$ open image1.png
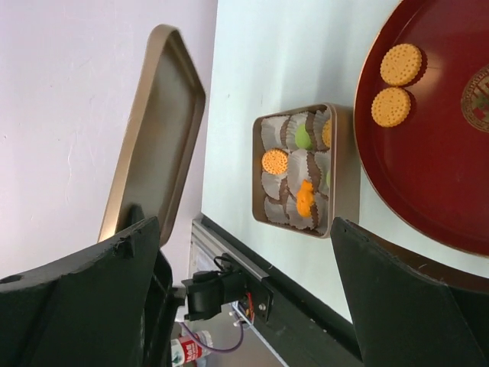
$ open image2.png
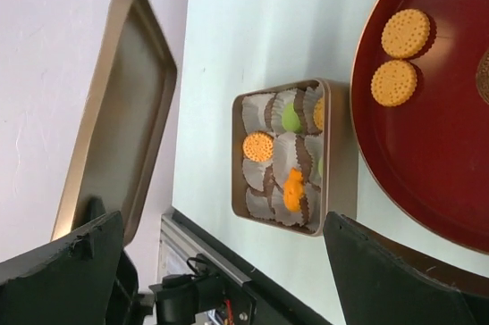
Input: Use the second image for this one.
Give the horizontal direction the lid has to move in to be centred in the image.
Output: Right
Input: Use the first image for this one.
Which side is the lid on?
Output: Left
